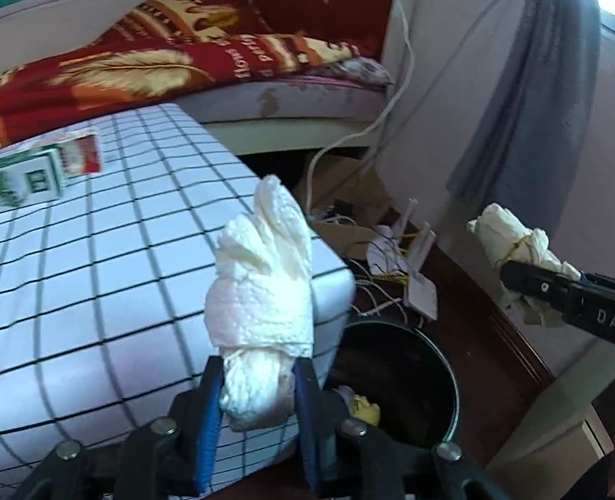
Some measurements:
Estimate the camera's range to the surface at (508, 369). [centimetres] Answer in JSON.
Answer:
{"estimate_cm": 75.8}
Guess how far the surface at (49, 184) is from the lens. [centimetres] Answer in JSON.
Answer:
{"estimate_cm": 24.1}
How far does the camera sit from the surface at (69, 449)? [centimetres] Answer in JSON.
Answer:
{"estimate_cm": 4.9}
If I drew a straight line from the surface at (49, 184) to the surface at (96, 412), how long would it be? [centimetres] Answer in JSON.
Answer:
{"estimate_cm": 24.2}
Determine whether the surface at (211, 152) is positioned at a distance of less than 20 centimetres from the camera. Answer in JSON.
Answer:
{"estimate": false}
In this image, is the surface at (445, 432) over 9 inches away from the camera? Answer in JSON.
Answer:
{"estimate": true}
